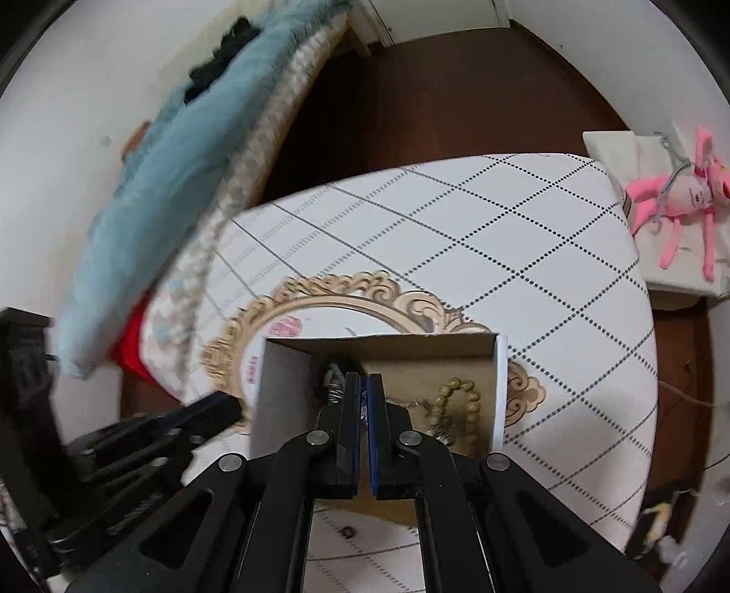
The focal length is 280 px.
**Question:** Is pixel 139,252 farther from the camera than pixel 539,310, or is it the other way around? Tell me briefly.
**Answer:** Pixel 139,252 is farther.

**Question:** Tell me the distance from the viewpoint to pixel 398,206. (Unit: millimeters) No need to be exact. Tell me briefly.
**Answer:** About 284 mm.

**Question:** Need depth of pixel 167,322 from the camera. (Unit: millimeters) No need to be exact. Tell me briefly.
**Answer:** Its depth is about 402 mm.

